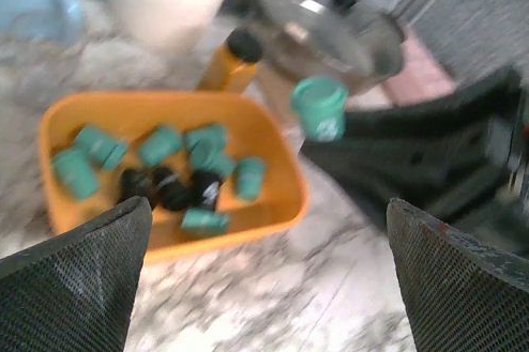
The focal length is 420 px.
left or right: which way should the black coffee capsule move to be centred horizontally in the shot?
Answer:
right
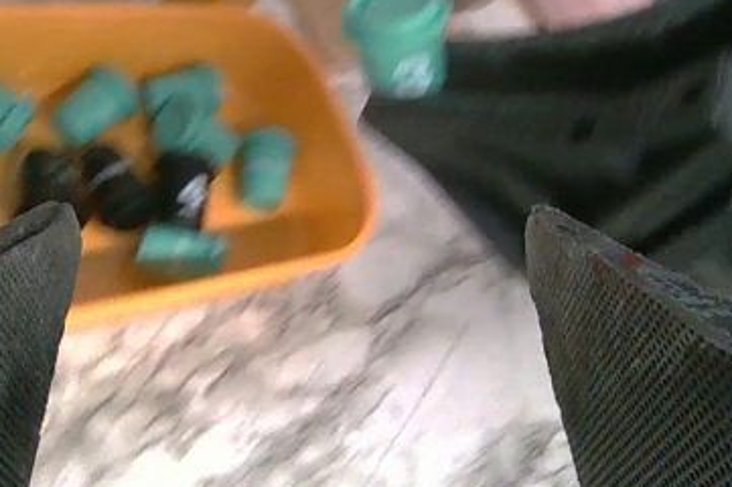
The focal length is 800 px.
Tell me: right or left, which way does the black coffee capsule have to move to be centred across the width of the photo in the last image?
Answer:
right
